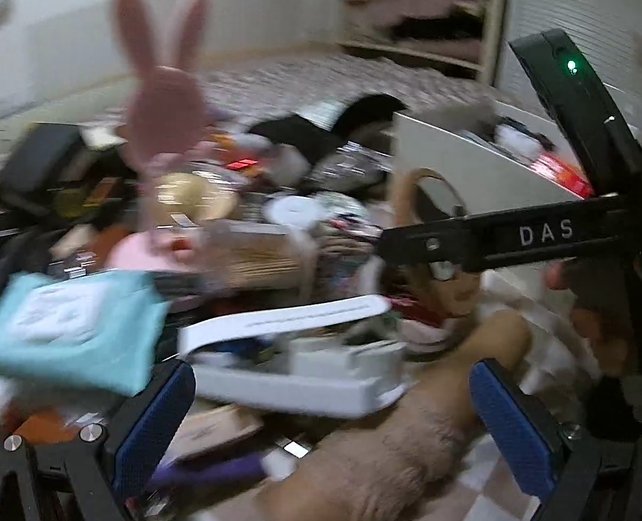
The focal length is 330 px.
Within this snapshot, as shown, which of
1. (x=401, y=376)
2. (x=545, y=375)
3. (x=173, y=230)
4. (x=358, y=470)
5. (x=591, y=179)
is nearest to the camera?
(x=591, y=179)

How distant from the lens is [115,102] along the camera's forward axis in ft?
2.61

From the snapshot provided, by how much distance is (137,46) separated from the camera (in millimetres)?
138

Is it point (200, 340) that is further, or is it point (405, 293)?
point (405, 293)

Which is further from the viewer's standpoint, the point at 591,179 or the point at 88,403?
the point at 88,403

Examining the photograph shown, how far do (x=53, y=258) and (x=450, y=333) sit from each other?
33.7cm

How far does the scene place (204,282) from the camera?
0.705 ft

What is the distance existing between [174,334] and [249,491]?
0.11 meters

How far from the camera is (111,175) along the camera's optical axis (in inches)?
12.45

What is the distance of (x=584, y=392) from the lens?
0.599ft

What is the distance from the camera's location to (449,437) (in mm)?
134

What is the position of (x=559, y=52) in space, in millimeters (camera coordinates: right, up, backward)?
(97, 87, -87)

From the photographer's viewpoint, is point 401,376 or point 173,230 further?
point 173,230

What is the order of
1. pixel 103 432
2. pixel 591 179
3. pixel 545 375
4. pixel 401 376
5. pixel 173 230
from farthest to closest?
1. pixel 173 230
2. pixel 545 375
3. pixel 401 376
4. pixel 591 179
5. pixel 103 432

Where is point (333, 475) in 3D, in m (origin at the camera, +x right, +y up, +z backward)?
(0.005, -0.092, -0.119)

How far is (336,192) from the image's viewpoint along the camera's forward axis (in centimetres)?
34.2

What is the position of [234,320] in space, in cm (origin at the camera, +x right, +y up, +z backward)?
(-5.1, -3.5, -18.8)

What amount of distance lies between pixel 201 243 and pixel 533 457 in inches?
8.64

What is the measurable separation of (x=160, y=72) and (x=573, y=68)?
0.711 feet

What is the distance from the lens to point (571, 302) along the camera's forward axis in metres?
0.23

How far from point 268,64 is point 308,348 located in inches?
50.83

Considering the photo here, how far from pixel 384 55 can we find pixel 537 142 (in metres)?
1.28

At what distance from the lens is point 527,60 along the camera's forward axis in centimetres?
9.9
